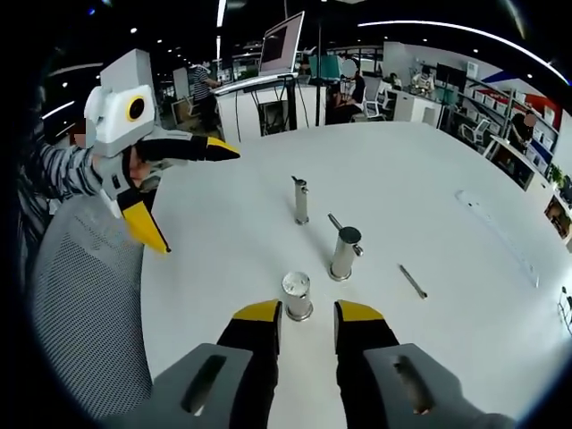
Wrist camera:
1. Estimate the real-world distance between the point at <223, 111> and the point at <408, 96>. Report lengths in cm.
285.9 cm
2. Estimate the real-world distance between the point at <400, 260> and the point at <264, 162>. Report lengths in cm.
31.5 cm
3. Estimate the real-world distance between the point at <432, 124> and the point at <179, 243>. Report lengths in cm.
408.8 cm
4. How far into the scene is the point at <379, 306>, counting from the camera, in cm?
16.7 cm
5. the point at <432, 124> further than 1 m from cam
yes
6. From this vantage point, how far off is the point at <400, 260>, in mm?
203 mm
